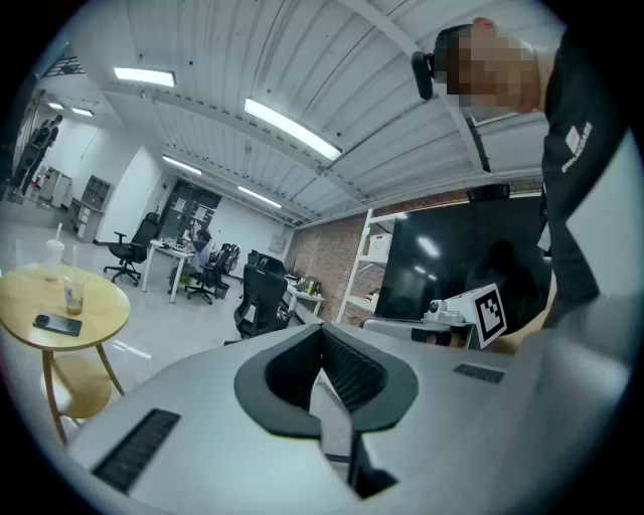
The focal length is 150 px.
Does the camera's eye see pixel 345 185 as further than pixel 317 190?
No

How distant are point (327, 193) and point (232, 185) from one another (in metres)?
2.813

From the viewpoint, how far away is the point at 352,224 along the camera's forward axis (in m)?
2.864

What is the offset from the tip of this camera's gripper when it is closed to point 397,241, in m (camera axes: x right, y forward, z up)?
(0.475, 0.764, 0.119)

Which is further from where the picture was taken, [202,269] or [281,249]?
[281,249]

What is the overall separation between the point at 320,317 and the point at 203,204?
4.730 meters

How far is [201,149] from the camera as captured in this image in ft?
7.994

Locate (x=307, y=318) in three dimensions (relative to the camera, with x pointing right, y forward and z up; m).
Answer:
(-0.242, 2.898, -1.324)

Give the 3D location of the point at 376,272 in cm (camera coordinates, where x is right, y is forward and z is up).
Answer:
(78.1, 198.6, -26.7)

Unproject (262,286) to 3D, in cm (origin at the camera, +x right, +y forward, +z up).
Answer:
(-53.5, 135.1, -31.5)

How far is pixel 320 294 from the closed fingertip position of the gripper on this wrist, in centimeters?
282.0

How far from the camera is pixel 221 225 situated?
13.769 feet

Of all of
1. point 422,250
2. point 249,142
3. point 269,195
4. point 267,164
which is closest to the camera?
point 422,250

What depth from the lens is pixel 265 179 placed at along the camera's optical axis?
3292mm

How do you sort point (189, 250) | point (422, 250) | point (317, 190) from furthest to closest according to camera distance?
point (317, 190) → point (189, 250) → point (422, 250)

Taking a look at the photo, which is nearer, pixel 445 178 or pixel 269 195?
pixel 445 178

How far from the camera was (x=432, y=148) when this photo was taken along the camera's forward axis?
4.274 ft

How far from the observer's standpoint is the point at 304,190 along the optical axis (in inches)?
131.02

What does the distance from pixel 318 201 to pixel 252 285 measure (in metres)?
2.835

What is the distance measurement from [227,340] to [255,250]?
338.2 cm

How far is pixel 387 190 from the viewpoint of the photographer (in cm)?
236.8

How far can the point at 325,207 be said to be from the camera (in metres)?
3.866

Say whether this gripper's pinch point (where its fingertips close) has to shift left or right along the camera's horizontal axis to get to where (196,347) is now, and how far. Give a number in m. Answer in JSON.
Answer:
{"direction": "left", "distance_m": 1.214}

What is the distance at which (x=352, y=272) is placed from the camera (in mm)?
1472

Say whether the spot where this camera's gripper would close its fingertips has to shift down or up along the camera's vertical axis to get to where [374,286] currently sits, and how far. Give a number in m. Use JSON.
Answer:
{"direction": "down", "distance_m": 0.396}

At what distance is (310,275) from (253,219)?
9.066ft

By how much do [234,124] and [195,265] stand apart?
7.214 feet
